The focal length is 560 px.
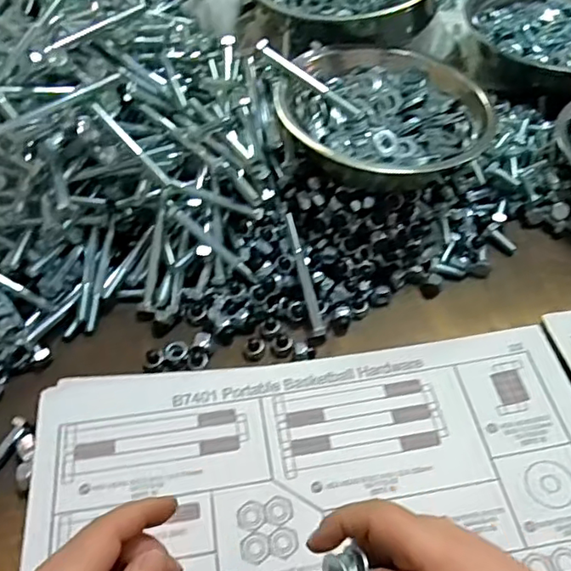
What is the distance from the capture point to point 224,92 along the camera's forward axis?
521 millimetres

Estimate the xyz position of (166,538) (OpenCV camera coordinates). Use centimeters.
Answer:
(-7.4, 15.7, 35.0)

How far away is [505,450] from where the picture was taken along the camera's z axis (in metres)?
0.38

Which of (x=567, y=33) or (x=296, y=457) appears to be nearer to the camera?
(x=296, y=457)

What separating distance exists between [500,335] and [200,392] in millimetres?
235

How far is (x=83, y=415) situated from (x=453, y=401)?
0.27 meters

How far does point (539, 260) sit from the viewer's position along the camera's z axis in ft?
1.70

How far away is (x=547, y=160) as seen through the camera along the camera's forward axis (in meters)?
0.55

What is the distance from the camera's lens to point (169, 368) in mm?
456

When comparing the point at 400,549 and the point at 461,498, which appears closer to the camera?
the point at 400,549

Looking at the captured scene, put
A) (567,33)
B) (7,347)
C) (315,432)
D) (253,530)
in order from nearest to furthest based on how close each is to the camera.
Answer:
1. (253,530)
2. (315,432)
3. (7,347)
4. (567,33)

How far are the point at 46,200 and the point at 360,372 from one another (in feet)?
0.92

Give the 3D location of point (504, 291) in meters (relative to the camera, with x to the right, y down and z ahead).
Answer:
(0.196, 0.006, 0.505)

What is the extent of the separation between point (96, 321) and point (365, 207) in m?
0.25

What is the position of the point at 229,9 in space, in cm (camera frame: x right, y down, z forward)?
(-6.3, -31.4, 64.2)

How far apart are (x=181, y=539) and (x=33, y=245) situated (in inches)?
10.84

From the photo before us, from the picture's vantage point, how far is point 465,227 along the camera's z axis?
20.45 inches

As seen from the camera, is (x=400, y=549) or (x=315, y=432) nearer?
(x=400, y=549)

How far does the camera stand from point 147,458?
386 mm

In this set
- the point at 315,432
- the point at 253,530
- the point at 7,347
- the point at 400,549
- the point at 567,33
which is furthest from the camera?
the point at 567,33

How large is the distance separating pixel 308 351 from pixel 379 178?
15.9cm

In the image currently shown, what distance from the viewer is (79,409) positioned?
40.9cm

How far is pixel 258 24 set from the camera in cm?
62.9
